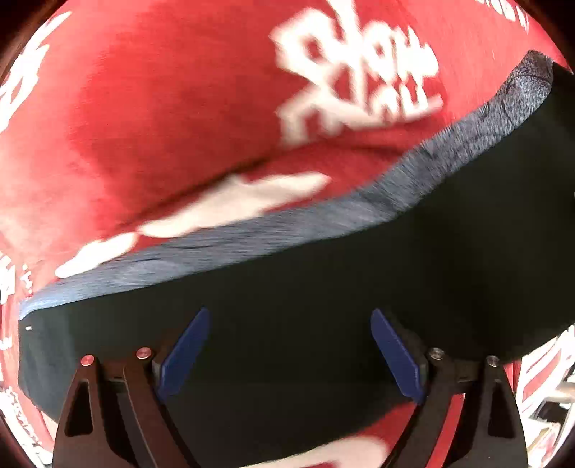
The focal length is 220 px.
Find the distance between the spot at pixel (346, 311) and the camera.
approximately 6.1 inches
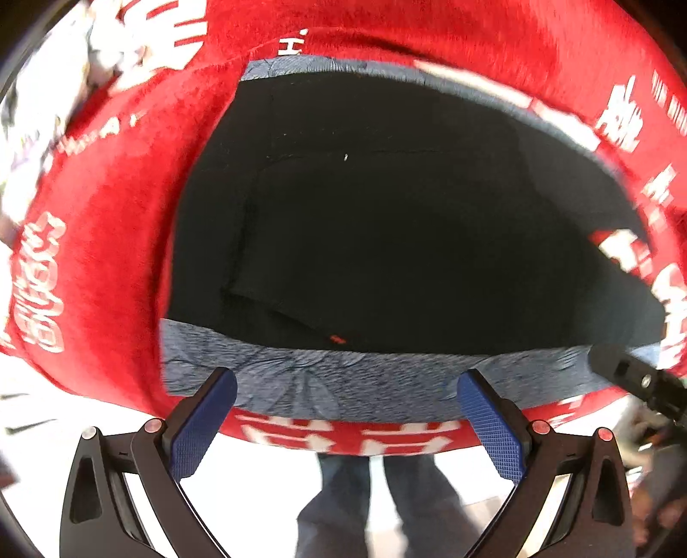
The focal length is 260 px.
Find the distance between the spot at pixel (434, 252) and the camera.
approximately 6.1 inches
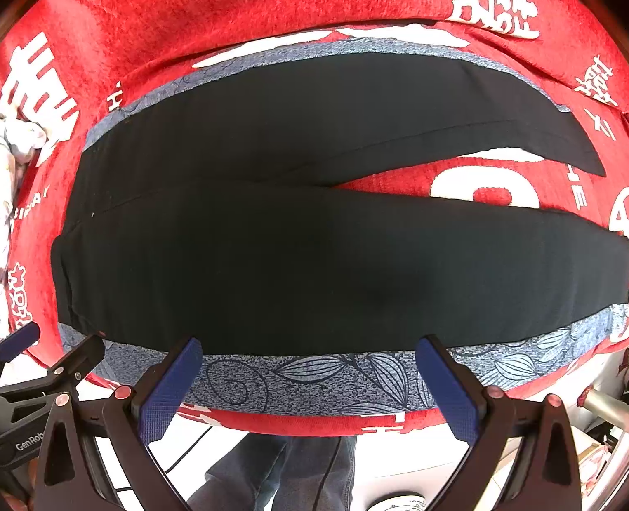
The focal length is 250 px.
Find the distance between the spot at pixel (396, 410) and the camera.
approximately 5.8 inches
